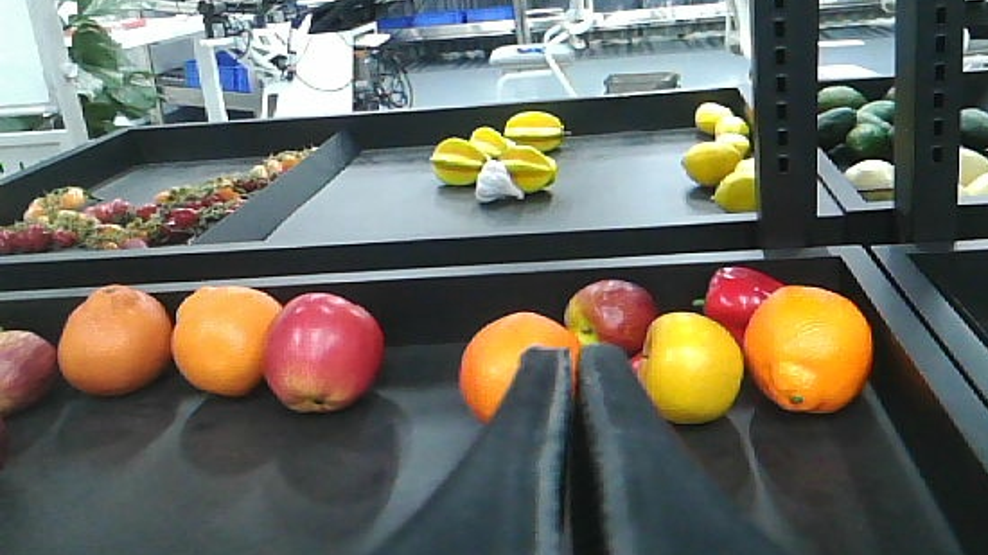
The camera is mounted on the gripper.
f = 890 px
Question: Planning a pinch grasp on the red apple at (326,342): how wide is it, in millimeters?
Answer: 94 mm

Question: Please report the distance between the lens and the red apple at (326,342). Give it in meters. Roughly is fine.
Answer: 0.71 m

